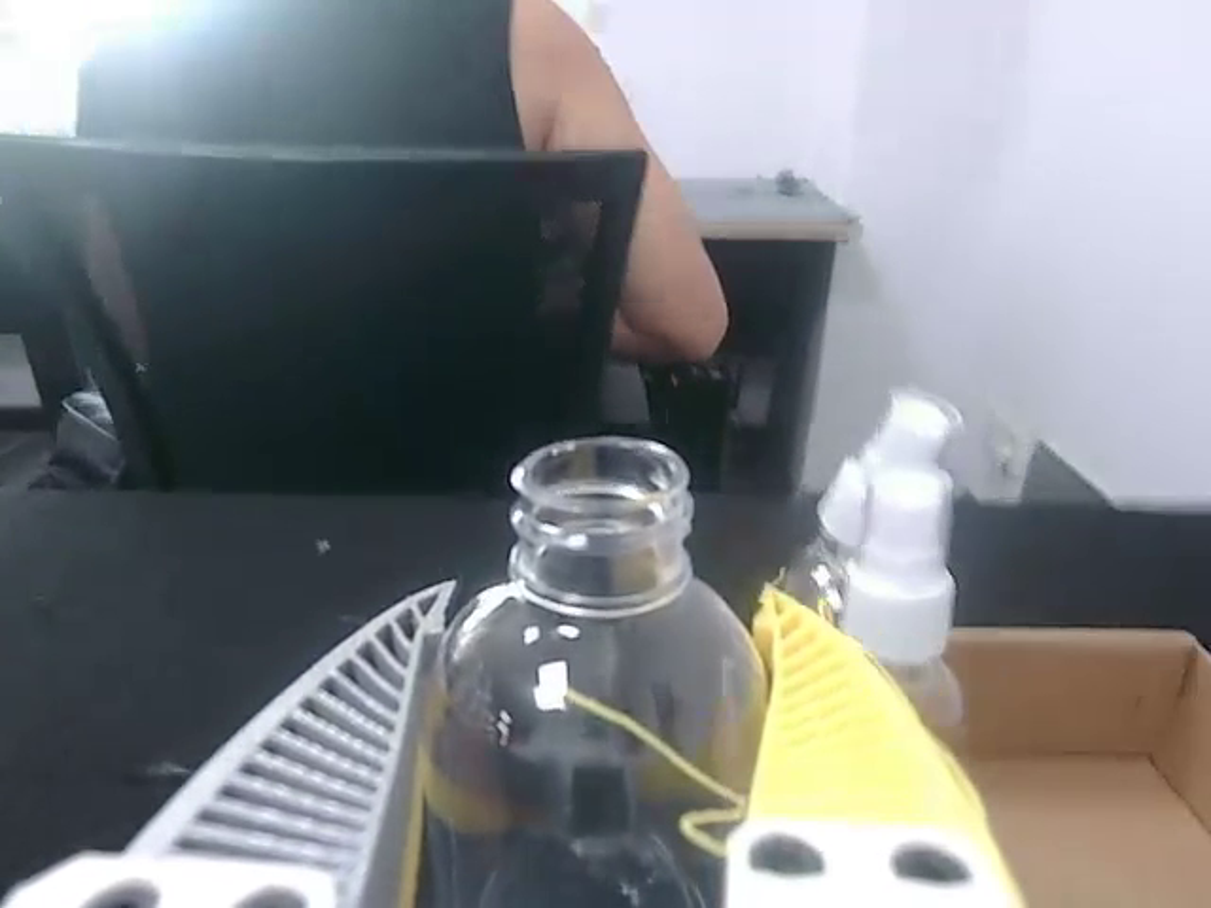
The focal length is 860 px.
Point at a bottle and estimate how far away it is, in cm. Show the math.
Location: (602, 651)
Opposite edges: (436, 672), (763, 672)
Size in the image = 763 - 436 = 327 px
Physical size ≈ 4.1 cm
Depth = focal length · physical size / size in the image = 860 · 4.1 / 327 = 10.8 cm
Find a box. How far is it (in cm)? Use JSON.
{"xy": [1087, 742], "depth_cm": 28.4}
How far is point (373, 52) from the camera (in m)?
0.612
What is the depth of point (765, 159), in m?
1.724
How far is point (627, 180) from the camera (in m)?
0.591
